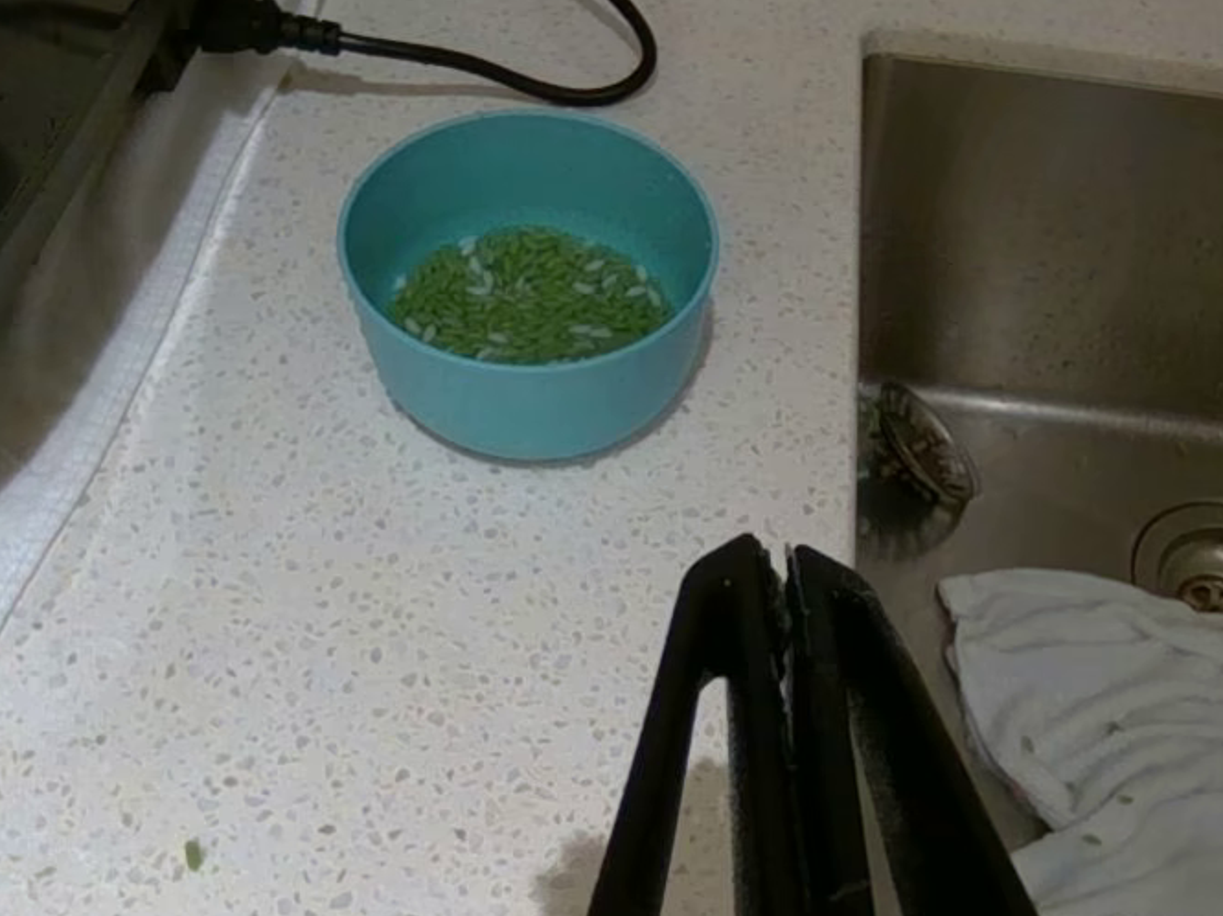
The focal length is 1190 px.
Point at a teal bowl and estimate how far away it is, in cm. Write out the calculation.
Position in the image: (525, 166)
Edges: (348, 286), (710, 286)
Size in pixels = 710 - 348 = 362 px
Real size ≈ 10.6 cm
Depth = focal length * real size / size in pixels = 1190 * 10.6 / 362 = 34.8 cm
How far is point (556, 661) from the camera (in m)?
0.32
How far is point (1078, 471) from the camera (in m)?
0.61
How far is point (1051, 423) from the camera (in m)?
0.62
